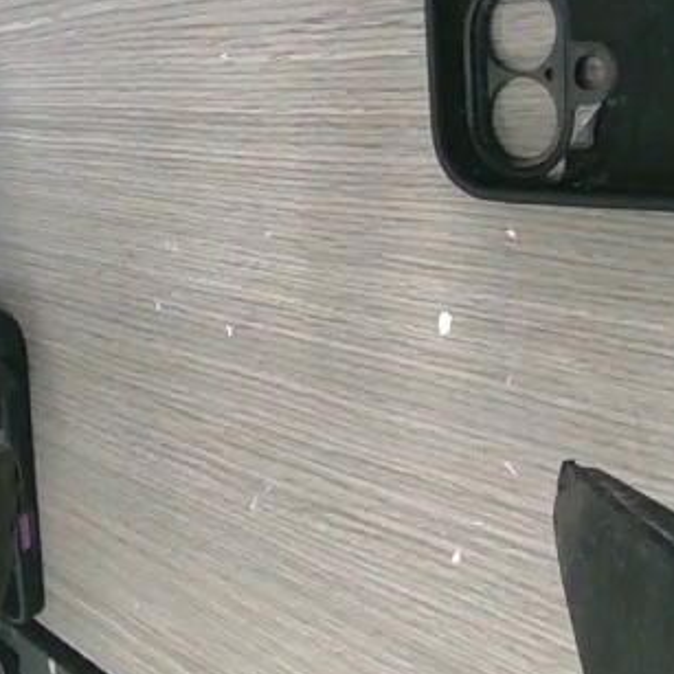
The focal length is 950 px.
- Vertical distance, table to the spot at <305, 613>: 0.000 meters.
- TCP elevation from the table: 0.087 meters.
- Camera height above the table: 0.179 meters.
